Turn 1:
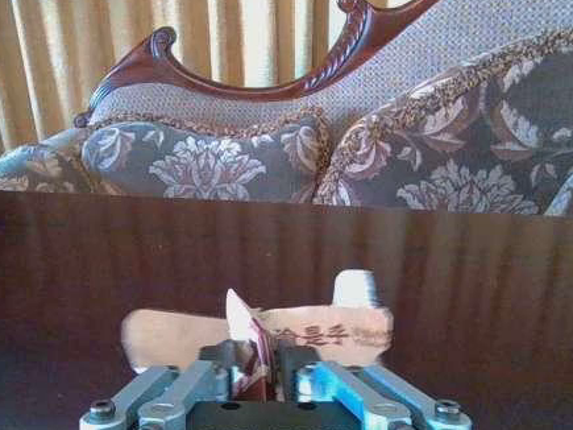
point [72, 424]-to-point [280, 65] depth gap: 1.87m
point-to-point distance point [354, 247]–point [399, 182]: 0.95m
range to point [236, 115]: 1.54m
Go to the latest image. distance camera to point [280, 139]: 1.40m
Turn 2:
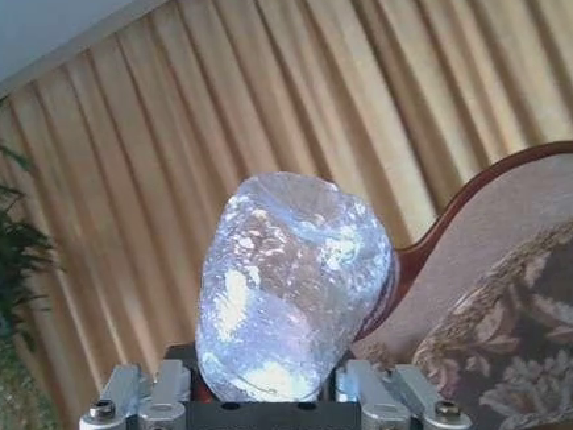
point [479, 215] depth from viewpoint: 1.66m
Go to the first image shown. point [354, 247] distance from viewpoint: 0.37m
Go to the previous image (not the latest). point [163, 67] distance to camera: 1.60m
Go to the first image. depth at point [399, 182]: 1.28m
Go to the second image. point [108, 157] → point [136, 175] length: 0.18m
